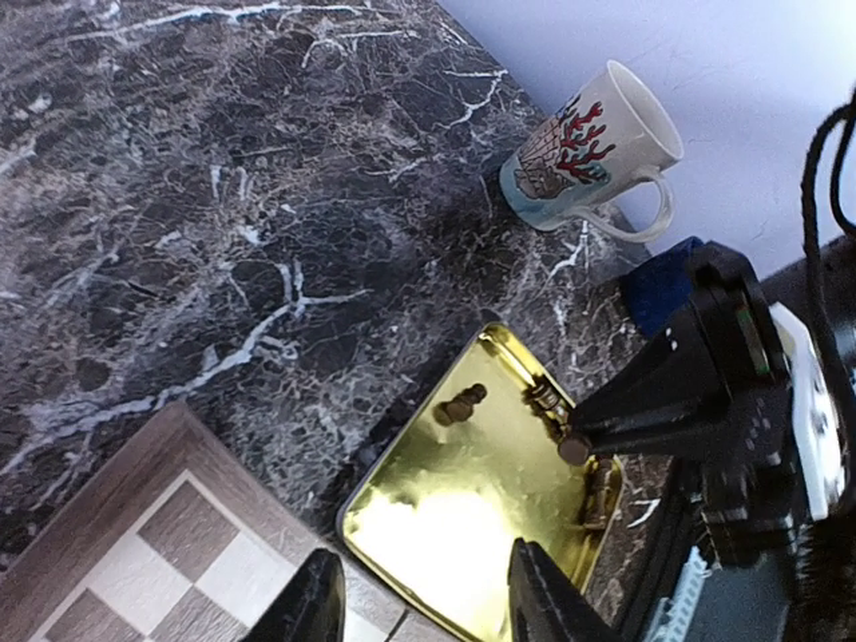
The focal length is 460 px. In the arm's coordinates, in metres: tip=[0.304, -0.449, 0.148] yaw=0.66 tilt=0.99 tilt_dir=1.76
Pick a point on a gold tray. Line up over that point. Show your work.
Gold tray: pixel (432, 520)
Where the gripper would land: (285, 539)
Error right in the image ≈ 0.092 m
Error up in the image ≈ 0.009 m
Image right, in the arm's axes = (cos(yaw), sin(yaw)) = (cos(0.66), sin(0.66)) = (0.790, 0.613)
Image up, in the arm's axes = (-sin(yaw), cos(yaw)) = (-0.613, 0.790)
Move = error right · image right + error up · image up = 0.092 · (0.790, 0.613) + 0.009 · (-0.613, 0.790) = (0.067, 0.064) m
New position = tip + move = (0.304, -0.449) + (0.067, 0.064) = (0.371, -0.385) m
Length of the move = √(0.067² + 0.064²) = 0.093 m
Lined up before moving (within 0.02 m)? 0.093 ≥ 0.02, so no
